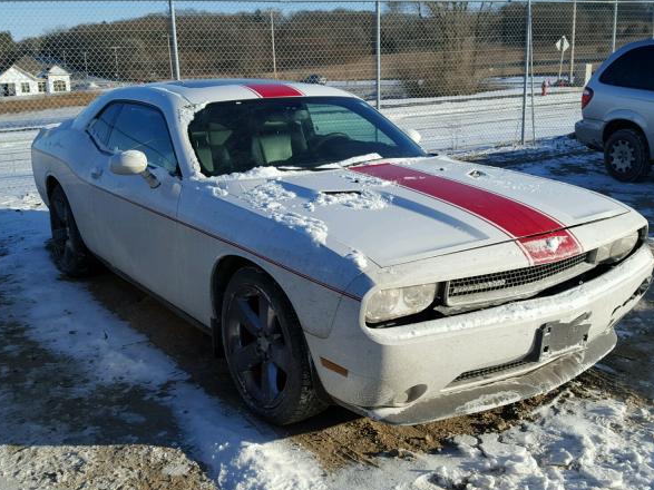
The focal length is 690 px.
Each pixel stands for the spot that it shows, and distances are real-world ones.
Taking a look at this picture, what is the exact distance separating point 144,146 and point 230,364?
1619 millimetres

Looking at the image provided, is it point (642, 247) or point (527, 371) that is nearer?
point (527, 371)

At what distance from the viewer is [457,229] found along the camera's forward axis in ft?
9.56

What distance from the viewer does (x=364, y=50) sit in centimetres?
1293

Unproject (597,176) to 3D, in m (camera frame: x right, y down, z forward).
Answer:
(3.59, -0.91, 9.14)

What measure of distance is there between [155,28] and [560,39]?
14773mm

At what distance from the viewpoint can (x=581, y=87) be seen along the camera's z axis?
27.9 meters

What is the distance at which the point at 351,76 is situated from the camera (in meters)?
13.2

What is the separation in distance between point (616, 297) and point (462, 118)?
14181 millimetres

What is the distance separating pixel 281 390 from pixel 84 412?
105 centimetres

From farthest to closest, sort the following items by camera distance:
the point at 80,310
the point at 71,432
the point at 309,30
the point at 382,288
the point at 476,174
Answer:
the point at 309,30, the point at 80,310, the point at 476,174, the point at 71,432, the point at 382,288

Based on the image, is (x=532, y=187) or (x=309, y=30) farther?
(x=309, y=30)

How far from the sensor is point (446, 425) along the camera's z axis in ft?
10.5

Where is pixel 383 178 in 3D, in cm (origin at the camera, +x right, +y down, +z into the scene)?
(31, -36, 372)

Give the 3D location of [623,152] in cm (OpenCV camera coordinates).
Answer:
(369, -116, 858)

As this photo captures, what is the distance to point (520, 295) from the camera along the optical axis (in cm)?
287

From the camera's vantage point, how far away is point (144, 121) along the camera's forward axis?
14.4 ft

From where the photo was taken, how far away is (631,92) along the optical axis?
841cm

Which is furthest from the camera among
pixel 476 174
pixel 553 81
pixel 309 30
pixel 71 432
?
pixel 553 81

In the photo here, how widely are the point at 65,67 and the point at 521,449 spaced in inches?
386

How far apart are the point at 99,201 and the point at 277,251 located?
217cm

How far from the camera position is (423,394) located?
274 cm
